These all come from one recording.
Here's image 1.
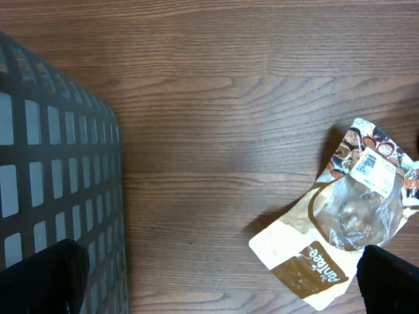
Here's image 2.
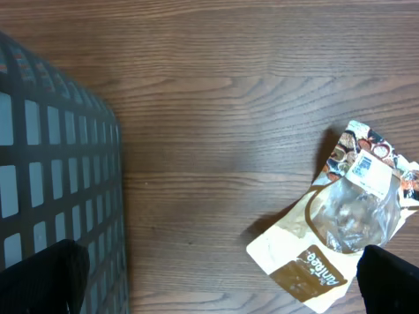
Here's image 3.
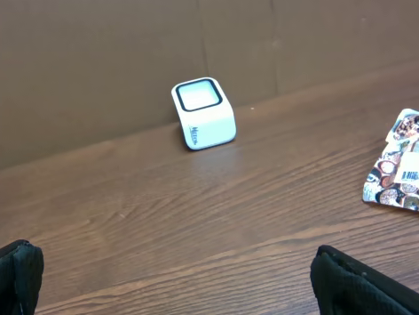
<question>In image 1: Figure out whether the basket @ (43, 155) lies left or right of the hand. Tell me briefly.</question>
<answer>Looks like left.</answer>
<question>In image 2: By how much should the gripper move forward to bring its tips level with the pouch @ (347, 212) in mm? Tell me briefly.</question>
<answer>It's 207 mm.</answer>
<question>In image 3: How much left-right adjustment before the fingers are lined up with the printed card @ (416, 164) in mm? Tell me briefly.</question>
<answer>I'd say 264 mm right.</answer>
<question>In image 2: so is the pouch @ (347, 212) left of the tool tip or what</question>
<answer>no</answer>
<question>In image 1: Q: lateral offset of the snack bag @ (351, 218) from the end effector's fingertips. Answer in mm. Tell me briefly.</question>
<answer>Probably 154 mm right.</answer>
